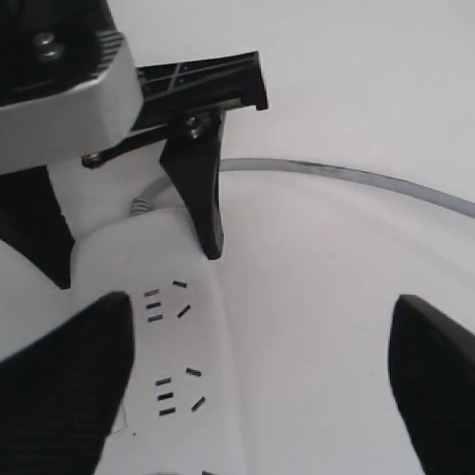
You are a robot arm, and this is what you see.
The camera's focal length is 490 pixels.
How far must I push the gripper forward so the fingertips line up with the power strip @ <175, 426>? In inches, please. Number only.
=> 2.8
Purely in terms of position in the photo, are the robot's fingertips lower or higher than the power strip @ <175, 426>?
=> higher
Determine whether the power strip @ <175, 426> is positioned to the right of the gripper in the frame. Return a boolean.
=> false
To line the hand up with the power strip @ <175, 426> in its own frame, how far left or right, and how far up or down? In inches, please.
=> 1.4 left, 3.5 down
